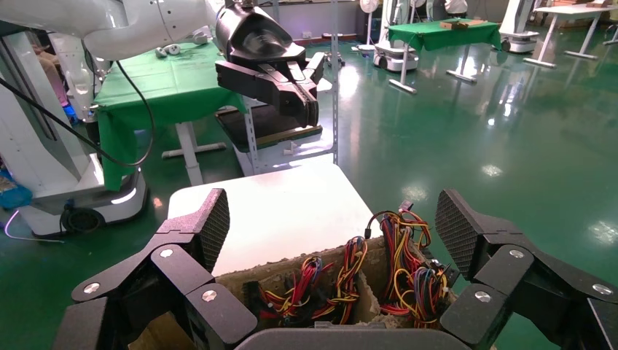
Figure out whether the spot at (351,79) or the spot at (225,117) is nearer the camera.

the spot at (225,117)

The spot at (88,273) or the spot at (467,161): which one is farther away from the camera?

the spot at (467,161)

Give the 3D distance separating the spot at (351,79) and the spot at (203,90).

3.04 m

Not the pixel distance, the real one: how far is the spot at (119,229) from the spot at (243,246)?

1.43 m

